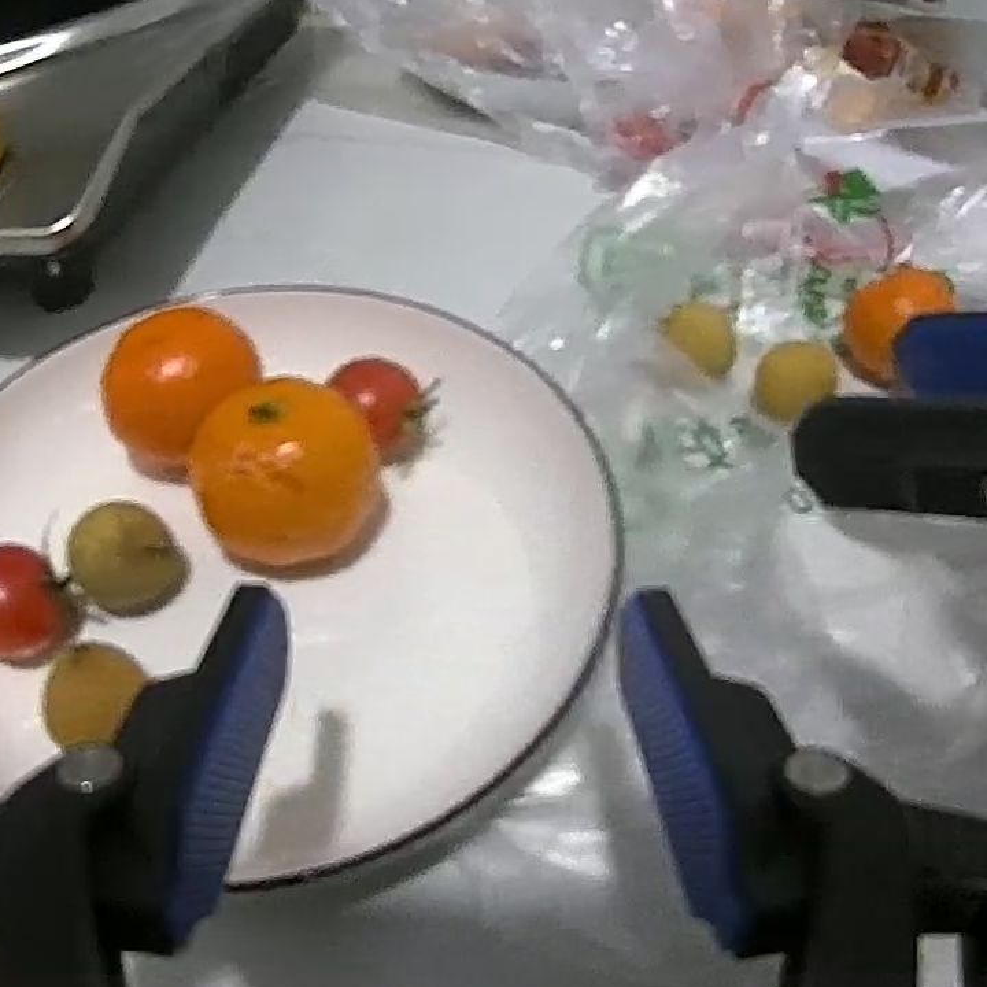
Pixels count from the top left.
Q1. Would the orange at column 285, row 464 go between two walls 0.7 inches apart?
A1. Nope.

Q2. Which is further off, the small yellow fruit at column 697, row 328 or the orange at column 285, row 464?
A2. small yellow fruit

